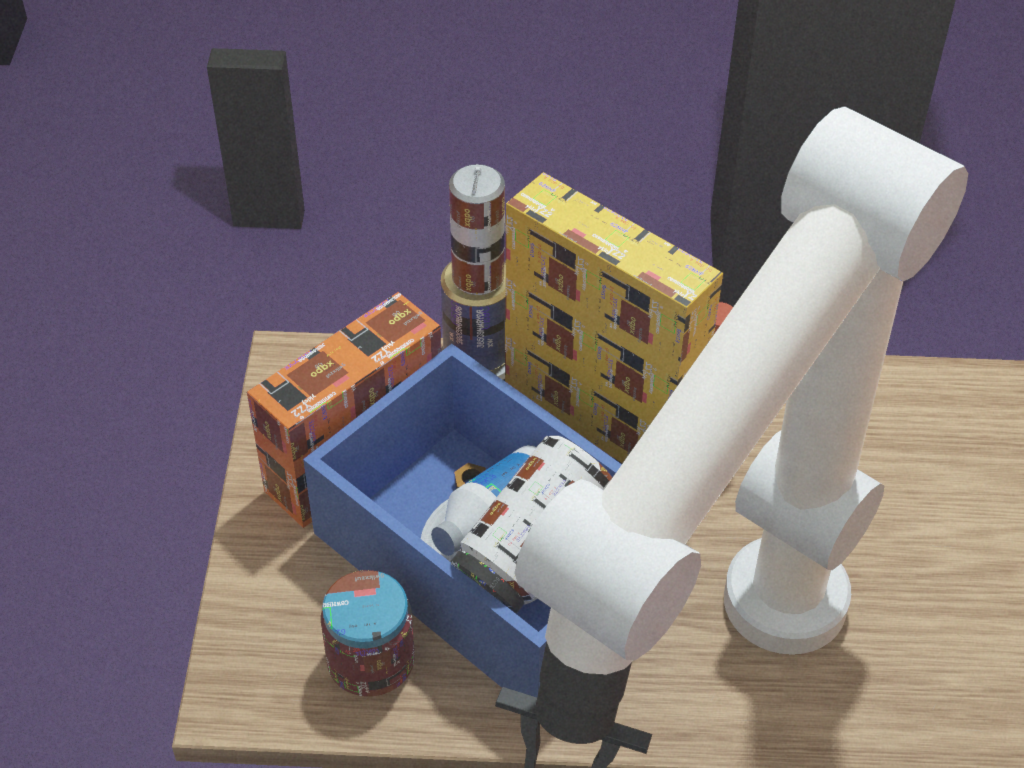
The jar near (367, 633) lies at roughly 1.49 m from the camera.
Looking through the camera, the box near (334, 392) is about 1.59 m away.
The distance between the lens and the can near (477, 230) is 1.61 m.
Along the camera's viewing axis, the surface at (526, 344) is 1.69 m out.
